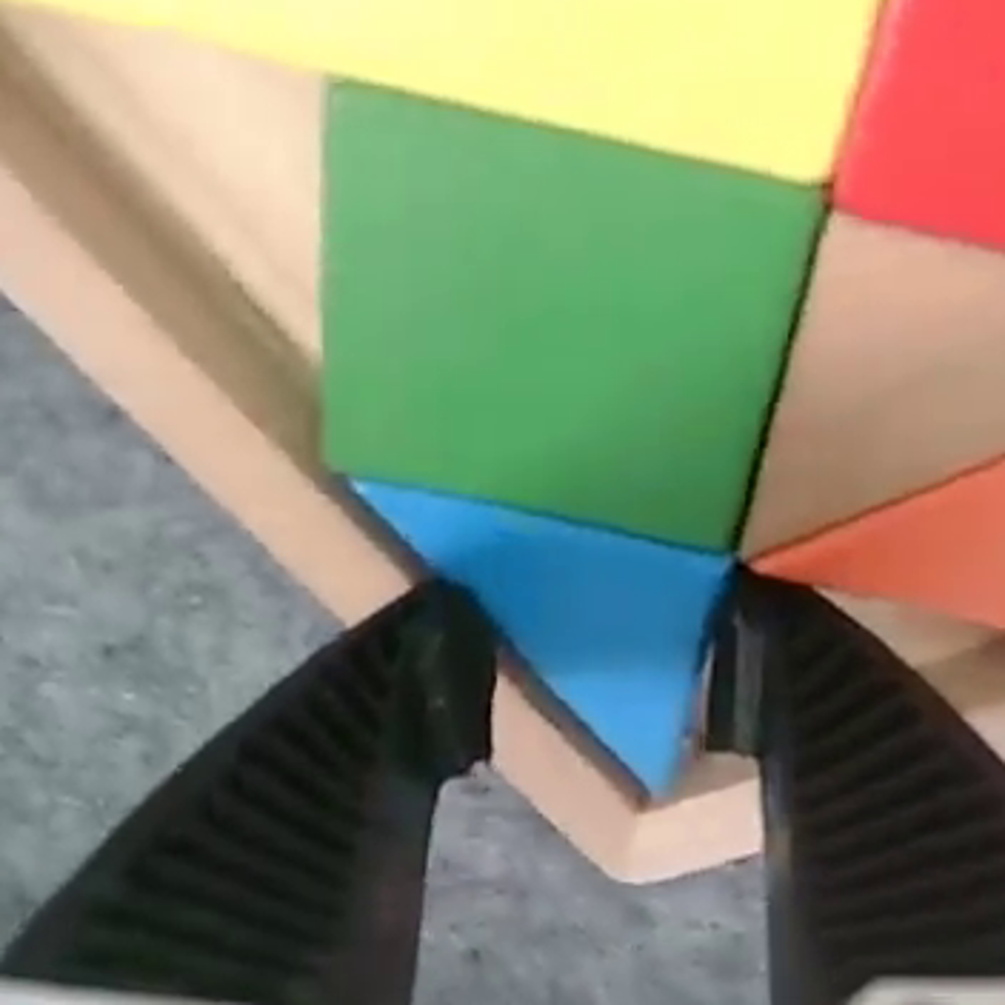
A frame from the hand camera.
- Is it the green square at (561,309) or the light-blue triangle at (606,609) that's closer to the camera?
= green square
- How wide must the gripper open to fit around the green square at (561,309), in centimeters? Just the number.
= 4.1
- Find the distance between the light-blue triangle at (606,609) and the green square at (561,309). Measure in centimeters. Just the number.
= 3.8
